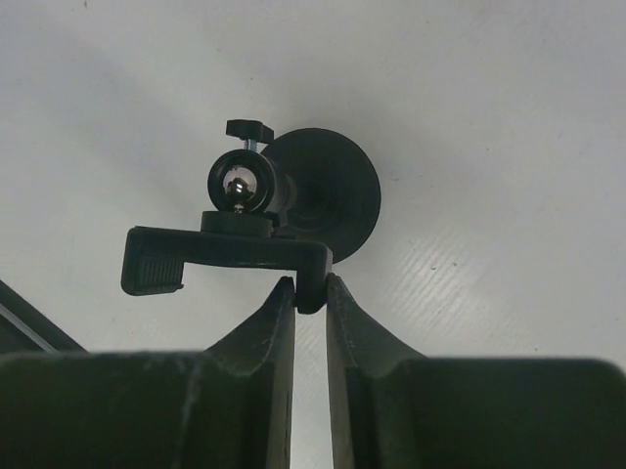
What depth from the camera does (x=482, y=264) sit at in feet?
0.980

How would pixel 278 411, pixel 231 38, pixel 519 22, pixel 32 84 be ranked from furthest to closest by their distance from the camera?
pixel 32 84 > pixel 231 38 > pixel 519 22 > pixel 278 411

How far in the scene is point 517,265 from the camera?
11.58 inches

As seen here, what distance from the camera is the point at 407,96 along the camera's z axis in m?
0.298

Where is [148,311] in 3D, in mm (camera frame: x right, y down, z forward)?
(-154, 66, 352)

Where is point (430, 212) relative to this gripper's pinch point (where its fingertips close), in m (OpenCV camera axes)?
(0.094, -0.039, 0.153)

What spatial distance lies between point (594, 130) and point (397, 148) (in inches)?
5.60

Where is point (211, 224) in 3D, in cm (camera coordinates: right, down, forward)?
(-3.7, -0.6, 13.7)

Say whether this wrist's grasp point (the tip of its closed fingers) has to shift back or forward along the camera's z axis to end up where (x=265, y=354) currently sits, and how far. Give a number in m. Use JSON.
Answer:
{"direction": "back", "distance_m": 0.073}

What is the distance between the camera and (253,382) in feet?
0.158

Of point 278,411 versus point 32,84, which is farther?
point 32,84

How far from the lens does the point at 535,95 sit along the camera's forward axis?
0.928 feet

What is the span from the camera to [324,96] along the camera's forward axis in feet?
1.015

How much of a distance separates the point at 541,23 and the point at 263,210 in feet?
0.896

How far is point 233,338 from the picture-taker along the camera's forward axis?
8.8 cm

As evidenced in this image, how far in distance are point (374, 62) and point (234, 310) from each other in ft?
0.780

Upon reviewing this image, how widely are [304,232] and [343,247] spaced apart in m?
0.034

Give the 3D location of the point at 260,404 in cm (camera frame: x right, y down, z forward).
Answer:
(-0.7, 2.3, 5.3)

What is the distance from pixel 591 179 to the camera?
28.1 cm

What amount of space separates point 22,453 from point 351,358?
0.174 feet

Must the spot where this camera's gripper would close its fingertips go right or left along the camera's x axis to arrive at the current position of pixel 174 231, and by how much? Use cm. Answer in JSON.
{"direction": "left", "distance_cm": 4.8}

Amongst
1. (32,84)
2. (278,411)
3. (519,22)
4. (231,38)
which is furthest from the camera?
(32,84)

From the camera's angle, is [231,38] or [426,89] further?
[231,38]

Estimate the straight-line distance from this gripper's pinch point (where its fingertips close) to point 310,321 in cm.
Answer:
18.4

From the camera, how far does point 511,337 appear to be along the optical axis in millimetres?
299

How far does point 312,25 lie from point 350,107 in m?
0.074

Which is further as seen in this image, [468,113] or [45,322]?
[45,322]
